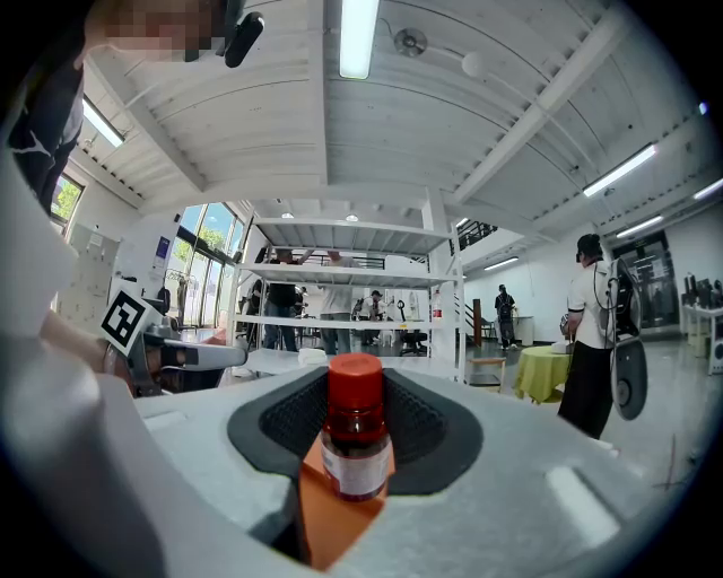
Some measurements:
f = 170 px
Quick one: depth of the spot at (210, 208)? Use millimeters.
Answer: It's 4318 mm away.
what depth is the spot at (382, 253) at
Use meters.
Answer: About 2.033 m.
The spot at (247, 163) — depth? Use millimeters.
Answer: About 1694 mm from the camera.
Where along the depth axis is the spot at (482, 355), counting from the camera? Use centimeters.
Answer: Looks like 276.5 cm.
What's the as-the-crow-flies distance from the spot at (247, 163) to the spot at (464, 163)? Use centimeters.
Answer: 275.4 cm or so.
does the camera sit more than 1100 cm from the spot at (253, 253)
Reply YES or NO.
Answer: NO.
